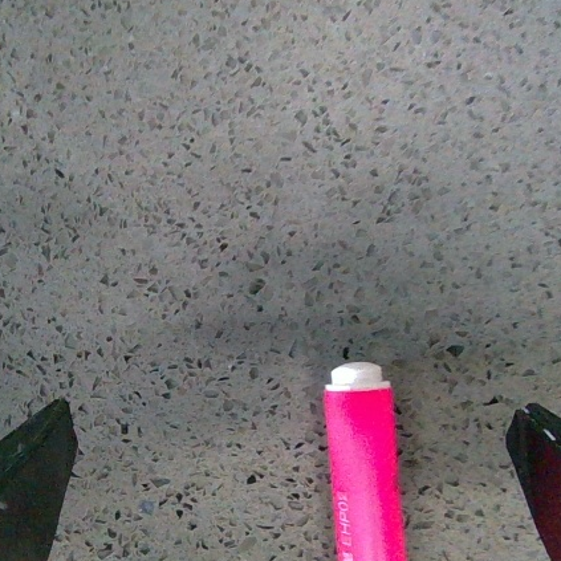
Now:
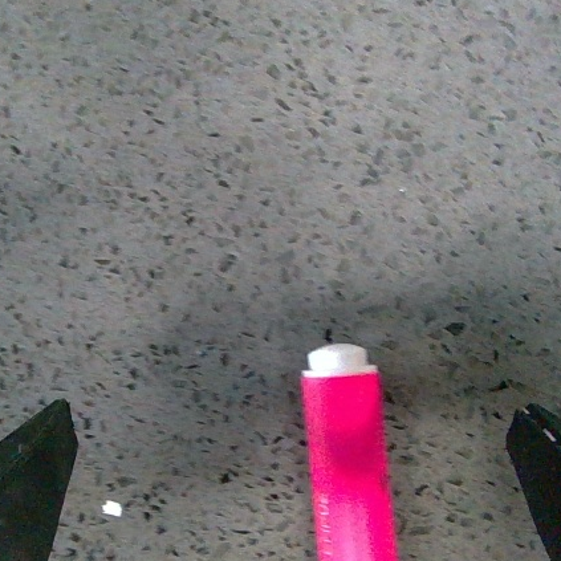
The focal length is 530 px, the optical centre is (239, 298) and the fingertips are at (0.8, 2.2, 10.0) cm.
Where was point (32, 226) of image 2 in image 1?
[74, 245]
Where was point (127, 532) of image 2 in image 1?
[161, 528]
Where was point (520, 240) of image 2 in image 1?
[511, 276]
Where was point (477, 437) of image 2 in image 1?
[472, 444]
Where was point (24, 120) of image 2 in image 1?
[68, 146]
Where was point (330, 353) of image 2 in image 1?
[351, 370]
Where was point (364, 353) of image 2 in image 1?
[379, 370]
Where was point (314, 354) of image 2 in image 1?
[336, 370]
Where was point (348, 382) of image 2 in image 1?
[365, 396]
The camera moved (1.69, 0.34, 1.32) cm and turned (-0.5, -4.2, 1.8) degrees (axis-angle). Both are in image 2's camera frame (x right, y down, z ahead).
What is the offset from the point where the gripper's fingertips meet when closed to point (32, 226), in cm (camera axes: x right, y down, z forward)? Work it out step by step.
Match in image 1: (74, 245)
Lens distortion: small
With the camera's turn undone = (74, 245) rotated by (0.5, 4.2, -1.8) degrees = (114, 246)
Disparity in x = 114 - 32 = 82 px
Pixels from centre = 114 - 239 = -125 px
Depth = (focal length * move right - pixels from centre * move ahead) / disparity = (530 * 1.69 - (-125) * 1.32) / 82 = (895.7 - (-165)) / 82 = 1060.7 / 82 = 12.9 cm
Right of the camera = (x - centre x) * depth / focal length = (32 - 239) * 12.9 / 530 = -5.0 cm
Down from the camera = (y - centre y) * depth / focal length = (226 - 298) * 12.9 / 530 = -1.8 cm
From the fingertips = (right, down, depth) - fingertips = (-5.0, -1.8, 12.9) - (0.8, 2.2, 10.0) = (-5.8, -4.0, 2.9) cm
Is that point where the fingertips would close? no
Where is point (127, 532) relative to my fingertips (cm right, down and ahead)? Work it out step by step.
Match in image 1: (161, 528)
Lens distortion: small
With the camera's turn undone = (161, 528) rotated by (0.5, 4.2, -1.8) degrees = (208, 523)
Disparity in x = 208 - 127 = 81 px
Pixels from centre = 208 - 239 = -31 px
Depth = (focal length * move right - pixels from centre * move ahead) / disparity = (530 * 1.69 - (-31) * 1.32) / 81 = (895.7 - (-40.92)) / 81 = 936.62 / 81 = 11.6 cm
Right of the camera = (x - centre x) * depth / focal length = (127 - 239) * 11.6 / 530 = -2.5 cm
Down from the camera = (y - centre y) * depth / focal length = (532 - 298) * 11.6 / 530 = 5.1 cm
From the fingertips = (right, down, depth) - fingertips = (-2.5, 5.1, 11.6) - (0.8, 2.2, 10.0) = (-3.3, 2.9, 1.6) cm
Is that point where the fingertips would close? no
